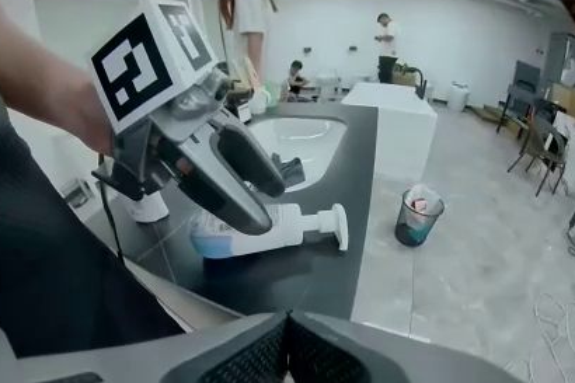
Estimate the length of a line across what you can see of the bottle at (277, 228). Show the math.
Physical size: about 16.7 cm
Opposite edges: (189, 234), (346, 225)
Size in the image = sqrt((346 - 189)^2 + (234 - 225)^2) = 157 px
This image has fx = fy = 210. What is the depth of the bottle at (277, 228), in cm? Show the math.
Depth = focal length * physical size / size in the image = 210 * 16.7 / 157 = 22.3 cm
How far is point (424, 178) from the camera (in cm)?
172.5
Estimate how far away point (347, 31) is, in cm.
384.3
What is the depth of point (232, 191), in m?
0.16
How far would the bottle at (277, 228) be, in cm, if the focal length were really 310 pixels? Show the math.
Depth = focal length * physical size / size in the image = 310 * 16.7 / 157 = 33.0 cm
